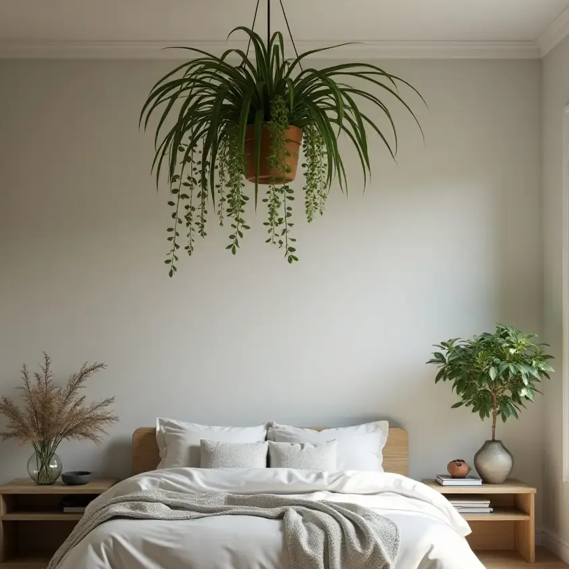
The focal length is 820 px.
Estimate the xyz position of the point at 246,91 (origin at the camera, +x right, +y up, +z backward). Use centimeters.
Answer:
(-15, 78, -336)

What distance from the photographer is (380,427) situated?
511cm

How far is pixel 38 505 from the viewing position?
5.17m

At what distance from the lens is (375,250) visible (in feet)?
17.8

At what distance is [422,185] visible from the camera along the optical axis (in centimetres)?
545

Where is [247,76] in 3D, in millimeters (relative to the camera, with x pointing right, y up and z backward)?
(-150, 846, -3367)

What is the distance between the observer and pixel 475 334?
209 inches

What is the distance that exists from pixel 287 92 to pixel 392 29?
2027 mm

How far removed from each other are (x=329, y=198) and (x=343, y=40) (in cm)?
102

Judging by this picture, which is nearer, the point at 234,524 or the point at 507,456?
the point at 234,524

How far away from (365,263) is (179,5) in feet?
6.44

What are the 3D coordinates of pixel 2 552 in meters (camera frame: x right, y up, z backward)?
(-1.68, -1.59, -4.83)

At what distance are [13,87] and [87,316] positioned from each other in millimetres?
1586

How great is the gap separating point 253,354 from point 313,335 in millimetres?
409

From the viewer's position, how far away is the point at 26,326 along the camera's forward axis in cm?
534

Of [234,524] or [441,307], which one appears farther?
[441,307]

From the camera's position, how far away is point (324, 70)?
344 cm

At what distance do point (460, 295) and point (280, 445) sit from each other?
1578mm

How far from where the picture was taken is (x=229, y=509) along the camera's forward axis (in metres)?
3.77

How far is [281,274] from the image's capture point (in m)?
5.40
